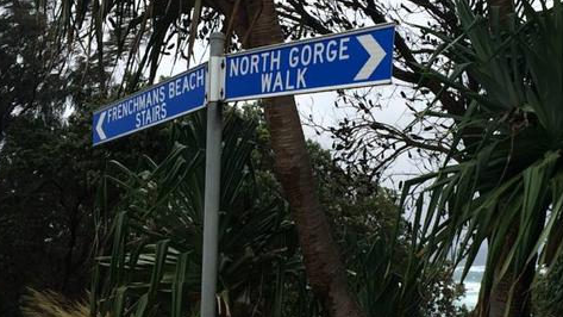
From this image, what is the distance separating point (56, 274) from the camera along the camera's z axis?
76.4 ft

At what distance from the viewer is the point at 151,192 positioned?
6.07 meters

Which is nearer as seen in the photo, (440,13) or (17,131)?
(440,13)

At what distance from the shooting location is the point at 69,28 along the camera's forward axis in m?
5.75

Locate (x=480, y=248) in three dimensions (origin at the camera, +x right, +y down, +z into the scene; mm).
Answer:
(958, 433, 4191)

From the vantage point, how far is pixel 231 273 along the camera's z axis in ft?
18.9

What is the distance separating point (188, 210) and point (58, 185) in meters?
16.2

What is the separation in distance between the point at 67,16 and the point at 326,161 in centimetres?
1022

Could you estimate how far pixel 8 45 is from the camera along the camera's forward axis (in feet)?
80.1

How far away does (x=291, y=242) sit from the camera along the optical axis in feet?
20.1

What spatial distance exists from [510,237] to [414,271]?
58 centimetres

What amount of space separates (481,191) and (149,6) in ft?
7.63

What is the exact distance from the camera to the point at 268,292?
606 centimetres

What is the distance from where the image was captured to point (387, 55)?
306 cm

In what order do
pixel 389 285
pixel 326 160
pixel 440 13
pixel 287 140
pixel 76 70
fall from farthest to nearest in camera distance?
pixel 76 70 > pixel 326 160 > pixel 440 13 > pixel 389 285 > pixel 287 140

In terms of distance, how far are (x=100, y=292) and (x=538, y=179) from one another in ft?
11.5

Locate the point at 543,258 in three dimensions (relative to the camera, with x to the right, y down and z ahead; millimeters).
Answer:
(1136, 431, 3770)

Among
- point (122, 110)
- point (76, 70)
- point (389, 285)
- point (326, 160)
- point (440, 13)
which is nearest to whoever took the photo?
point (122, 110)

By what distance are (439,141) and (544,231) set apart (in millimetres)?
3596

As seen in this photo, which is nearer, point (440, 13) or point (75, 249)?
point (440, 13)

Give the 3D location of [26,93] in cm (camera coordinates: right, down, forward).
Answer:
(-713, -181, 2467)

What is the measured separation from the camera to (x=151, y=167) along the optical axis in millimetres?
6623

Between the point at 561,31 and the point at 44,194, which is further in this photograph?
the point at 44,194
